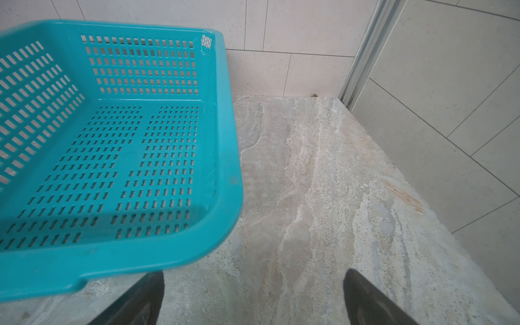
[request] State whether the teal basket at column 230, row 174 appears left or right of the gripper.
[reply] Left.
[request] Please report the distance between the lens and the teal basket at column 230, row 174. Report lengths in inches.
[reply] 4.8 inches.
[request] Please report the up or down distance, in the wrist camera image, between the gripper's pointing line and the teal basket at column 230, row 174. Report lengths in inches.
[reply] Up 1.2 inches.
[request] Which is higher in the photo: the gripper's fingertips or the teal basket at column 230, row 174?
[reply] The teal basket at column 230, row 174.
